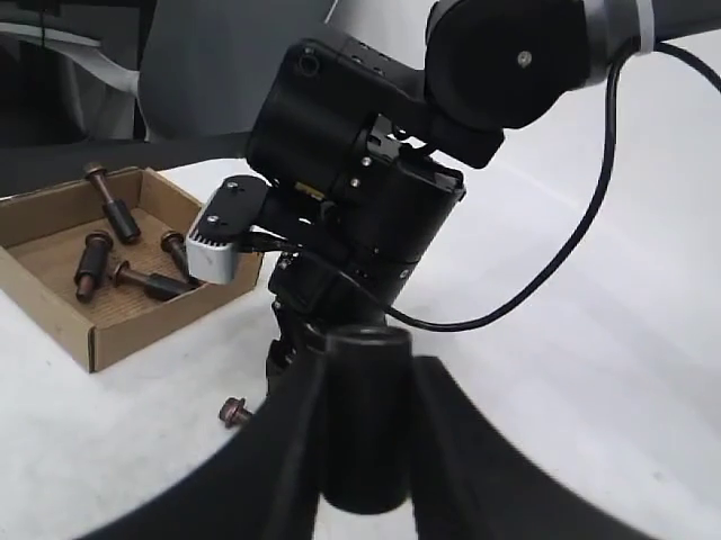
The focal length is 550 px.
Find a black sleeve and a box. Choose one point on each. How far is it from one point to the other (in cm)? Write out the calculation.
Black sleeve: at (363, 451), depth: about 10.3 cm
Box: at (68, 321), depth: about 35.0 cm
Offset across the image: about 18.3 cm
Depth offset = 35.0 - 10.3 = 24.7 cm
Distance = sqrt(offset across the image^2 + depth offset^2) = sqrt(18.3^2 + 24.7^2) = 30.7 cm
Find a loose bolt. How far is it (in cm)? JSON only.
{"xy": [234, 413], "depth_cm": 34.9}
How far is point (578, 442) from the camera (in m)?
0.417
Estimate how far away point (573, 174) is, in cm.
77.7
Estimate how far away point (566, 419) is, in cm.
43.6
